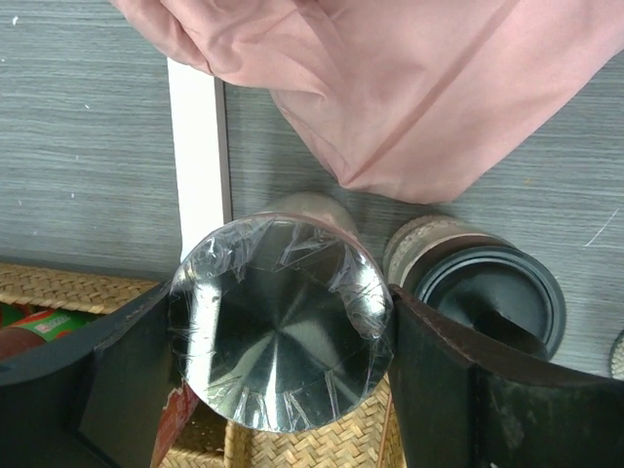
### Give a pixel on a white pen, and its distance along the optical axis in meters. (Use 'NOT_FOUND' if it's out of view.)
NOT_FOUND

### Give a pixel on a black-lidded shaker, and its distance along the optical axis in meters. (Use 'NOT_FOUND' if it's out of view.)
(487, 292), 0.17 m

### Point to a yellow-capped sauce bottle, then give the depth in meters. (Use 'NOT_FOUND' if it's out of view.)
NOT_FOUND

